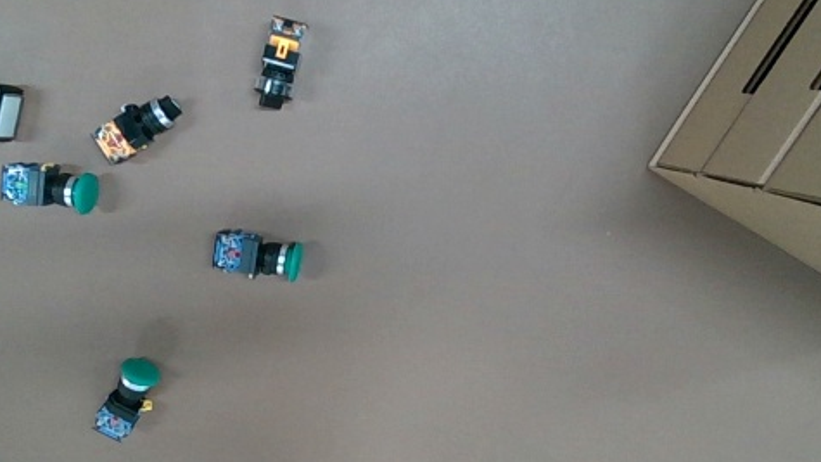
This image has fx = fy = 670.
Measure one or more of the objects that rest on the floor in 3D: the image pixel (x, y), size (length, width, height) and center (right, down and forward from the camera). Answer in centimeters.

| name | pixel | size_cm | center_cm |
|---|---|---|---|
| small bottle with teal cap | [23, 184] | [8.7, 3.7, 3.3] | [-32.4, -4.2, 58.2] |
| small bottle with teal cap | [249, 255] | [8.0, 4.0, 3.1] | [-13.9, 1.9, 61.0] |

